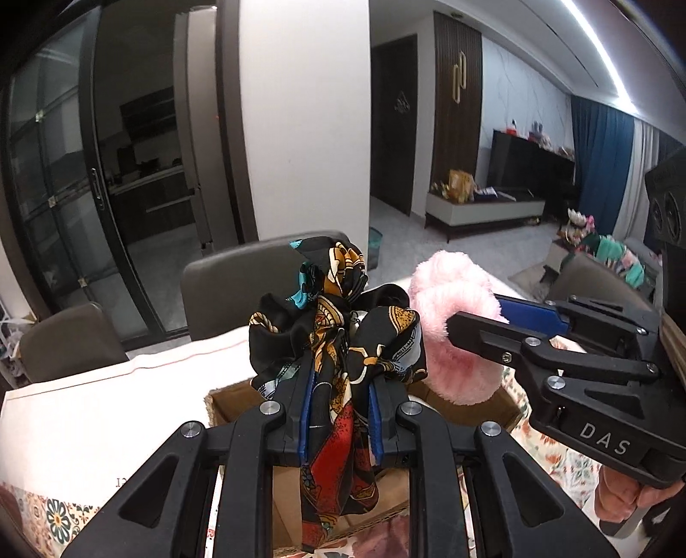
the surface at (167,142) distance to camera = 226 centimetres
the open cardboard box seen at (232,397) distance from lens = 20 centimetres
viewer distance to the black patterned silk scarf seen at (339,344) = 10 centimetres
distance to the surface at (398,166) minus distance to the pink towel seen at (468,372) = 255 centimetres
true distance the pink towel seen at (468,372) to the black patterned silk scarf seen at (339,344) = 8 centimetres
